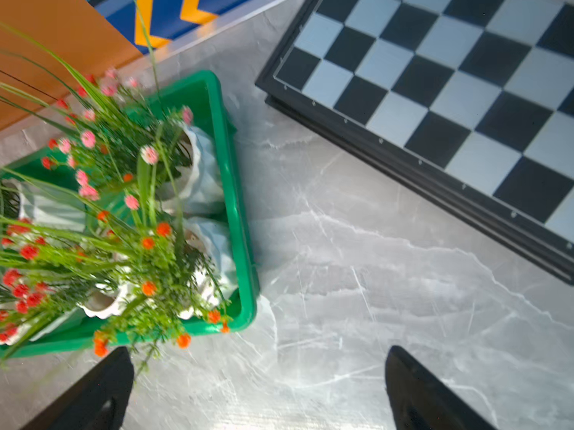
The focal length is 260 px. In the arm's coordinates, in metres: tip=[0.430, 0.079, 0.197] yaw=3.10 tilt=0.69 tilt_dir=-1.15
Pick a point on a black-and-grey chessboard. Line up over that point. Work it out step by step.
Black-and-grey chessboard: at (472, 90)
Going straight down, the gripper lands at: (320, 293)
Offset right in the picture ≈ 0.130 m
Offset up in the picture ≈ 0.159 m
Picture right, in the arm's axes = (cos(yaw), sin(yaw)) = (cos(3.10), sin(3.10)) = (-0.999, 0.042)
Picture up, in the arm's axes = (-sin(yaw), cos(yaw)) = (-0.042, -0.999)
Move = offset right × picture right + offset up × picture up = 0.130 × (-0.999, 0.042) + 0.159 × (-0.042, -0.999) = (-0.137, -0.153) m
New position = tip + move = (0.430, 0.079) + (-0.137, -0.153) = (0.293, -0.074) m
Distance to move = √((-0.137)² + (-0.153)²) = 0.205 m
Lined up to begin with (within 0.02 m)? 0.205 ≥ 0.02, so no
